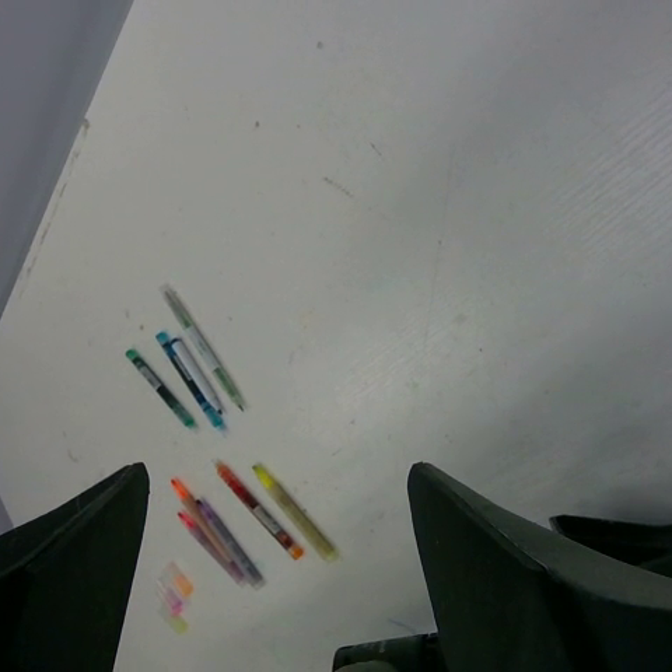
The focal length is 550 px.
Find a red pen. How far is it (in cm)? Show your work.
Position in the image: (230, 476)
Endpoints: (215, 463), (300, 556)
Apparent size = √((300 - 215)² + (556 - 463)²) = 126 px
True size ≈ 12.0 cm
Distance from the camera = focal length · true size / apparent size = 550 · 12.0 / 126 = 52.4 cm
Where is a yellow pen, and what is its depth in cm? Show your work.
Position in the image: (282, 497)
Endpoints: (256, 465), (334, 559)
Apparent size = √((334 - 256)² + (559 - 465)²) = 122 px
True size ≈ 10.6 cm
Distance from the camera = focal length · true size / apparent size = 550 · 10.6 / 122 = 47.8 cm
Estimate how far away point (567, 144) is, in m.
0.29
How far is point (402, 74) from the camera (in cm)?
33.8
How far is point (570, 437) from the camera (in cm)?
32.3
